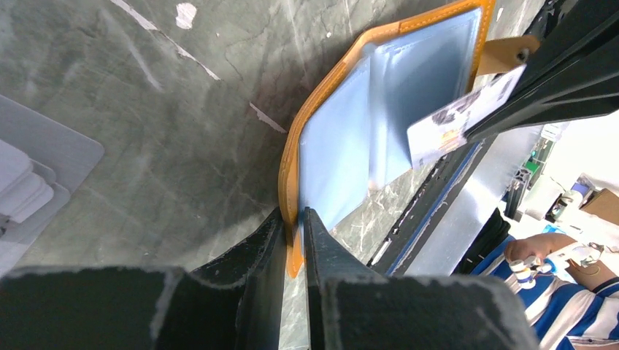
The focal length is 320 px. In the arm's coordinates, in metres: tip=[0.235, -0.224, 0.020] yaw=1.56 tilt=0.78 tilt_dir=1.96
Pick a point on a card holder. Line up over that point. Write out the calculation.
Card holder: pixel (289, 164)
Spot straight below the gripper: (277, 199)
Offset right in the image: about -0.003 m
Offset up in the image: about 0.030 m
Image right, in the arm's axes = (cos(yaw), sin(yaw)) = (cos(1.56), sin(1.56)) = (0.011, 1.000)
Image up, in the arm's axes = (-sin(yaw), cos(yaw)) = (-1.000, 0.011)
Move = offset right * image right + offset up * image up = -0.003 * (0.011, 1.000) + 0.030 * (-1.000, 0.011) = (-0.030, -0.003) m
Goal = tip + move = (0.235, -0.224) + (-0.030, -0.003) = (0.205, -0.227) m
Length of the move = sqrt((-0.030)^2 + (-0.003)^2) = 0.030 m
Lined up before the move (within 0.02 m)? 0.030 >= 0.02, so no
